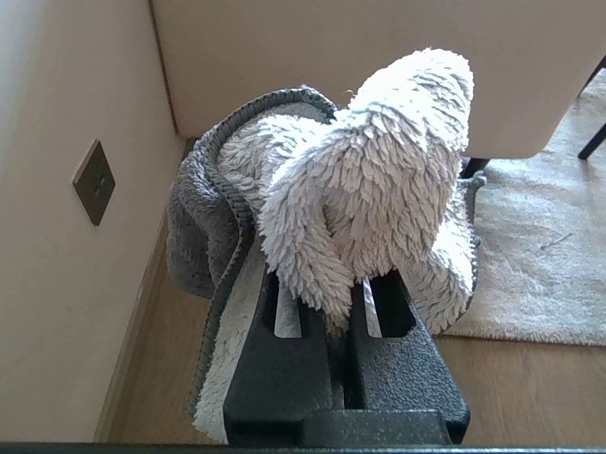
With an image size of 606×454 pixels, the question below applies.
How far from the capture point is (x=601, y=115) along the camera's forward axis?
136.7cm

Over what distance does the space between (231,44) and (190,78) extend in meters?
0.111

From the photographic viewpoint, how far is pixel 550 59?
77.8 centimetres

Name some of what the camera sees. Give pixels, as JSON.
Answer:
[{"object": "cloth", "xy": [364, 183]}]

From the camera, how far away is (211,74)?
0.799 m

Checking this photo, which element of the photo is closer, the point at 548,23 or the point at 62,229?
the point at 62,229

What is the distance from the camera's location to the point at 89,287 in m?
0.536

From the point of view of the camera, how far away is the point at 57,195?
442 millimetres

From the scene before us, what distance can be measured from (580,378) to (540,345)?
0.085 meters

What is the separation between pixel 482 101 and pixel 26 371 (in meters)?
0.872

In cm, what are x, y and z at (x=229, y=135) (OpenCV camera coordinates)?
(-2.2, -2.7, 12.3)

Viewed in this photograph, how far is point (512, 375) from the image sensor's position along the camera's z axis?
79.0 centimetres

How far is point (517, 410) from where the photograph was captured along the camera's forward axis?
0.750 metres

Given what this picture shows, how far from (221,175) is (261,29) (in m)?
0.701

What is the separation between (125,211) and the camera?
651 mm

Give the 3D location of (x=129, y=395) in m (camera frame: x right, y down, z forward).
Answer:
(-0.294, 0.283, 0.679)

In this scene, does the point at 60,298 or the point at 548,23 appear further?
the point at 548,23

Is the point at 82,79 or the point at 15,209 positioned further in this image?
the point at 82,79
